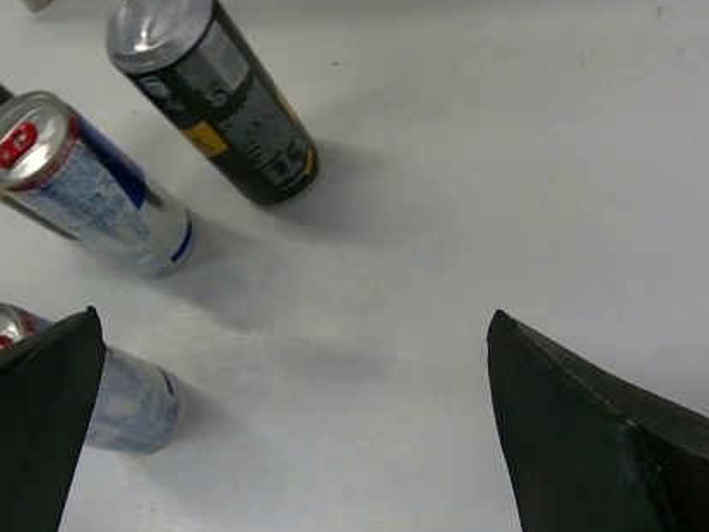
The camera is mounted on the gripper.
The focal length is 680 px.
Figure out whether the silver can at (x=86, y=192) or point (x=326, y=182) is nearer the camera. the silver can at (x=86, y=192)
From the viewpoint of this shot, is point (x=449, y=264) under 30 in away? yes
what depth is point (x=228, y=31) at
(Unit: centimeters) approx. 30.2 cm
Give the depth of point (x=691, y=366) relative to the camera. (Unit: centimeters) approx. 32.5 cm
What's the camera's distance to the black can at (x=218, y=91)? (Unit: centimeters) approx. 30.9 cm
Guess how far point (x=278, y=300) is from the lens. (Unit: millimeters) approx. 392 mm
